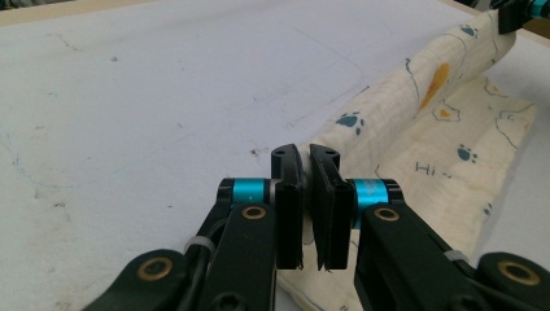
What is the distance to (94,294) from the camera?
12.6 cm

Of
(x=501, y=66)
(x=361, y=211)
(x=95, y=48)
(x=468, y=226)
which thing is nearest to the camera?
(x=361, y=211)

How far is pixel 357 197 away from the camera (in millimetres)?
79

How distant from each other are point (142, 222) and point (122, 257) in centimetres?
2.0

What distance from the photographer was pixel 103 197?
0.157 m

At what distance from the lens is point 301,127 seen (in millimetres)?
219

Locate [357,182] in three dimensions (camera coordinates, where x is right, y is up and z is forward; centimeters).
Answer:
(2.4, -0.8, 8.3)

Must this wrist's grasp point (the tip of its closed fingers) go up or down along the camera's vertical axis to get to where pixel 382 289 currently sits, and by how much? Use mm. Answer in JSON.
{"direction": "down", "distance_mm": 23}

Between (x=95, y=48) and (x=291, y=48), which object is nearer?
(x=95, y=48)

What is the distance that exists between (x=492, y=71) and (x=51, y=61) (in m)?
0.454

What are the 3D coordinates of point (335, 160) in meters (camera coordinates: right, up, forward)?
(0.021, -0.002, 0.097)

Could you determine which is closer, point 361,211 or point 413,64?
point 361,211

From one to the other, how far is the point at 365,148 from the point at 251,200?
0.273 feet

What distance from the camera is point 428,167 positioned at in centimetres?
21.1

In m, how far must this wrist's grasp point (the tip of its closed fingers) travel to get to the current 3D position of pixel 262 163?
0.078

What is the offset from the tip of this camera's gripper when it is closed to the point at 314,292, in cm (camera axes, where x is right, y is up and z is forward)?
(1.0, -6.0, 2.5)

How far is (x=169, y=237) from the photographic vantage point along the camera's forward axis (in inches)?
5.83

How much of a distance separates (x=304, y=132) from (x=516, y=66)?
0.327 meters

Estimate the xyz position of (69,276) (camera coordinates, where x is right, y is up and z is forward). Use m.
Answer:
(-0.095, -0.056, 0.129)

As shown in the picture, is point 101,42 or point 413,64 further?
point 101,42

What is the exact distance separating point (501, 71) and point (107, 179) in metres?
0.425

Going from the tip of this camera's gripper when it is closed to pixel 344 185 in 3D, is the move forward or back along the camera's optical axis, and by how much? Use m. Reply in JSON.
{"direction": "back", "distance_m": 0.034}

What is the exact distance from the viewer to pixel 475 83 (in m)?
0.306

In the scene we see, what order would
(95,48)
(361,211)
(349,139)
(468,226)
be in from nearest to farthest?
(361,211), (349,139), (468,226), (95,48)

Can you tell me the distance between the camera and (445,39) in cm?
20.4

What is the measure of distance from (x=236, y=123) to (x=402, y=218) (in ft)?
0.526

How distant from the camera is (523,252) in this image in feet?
0.573
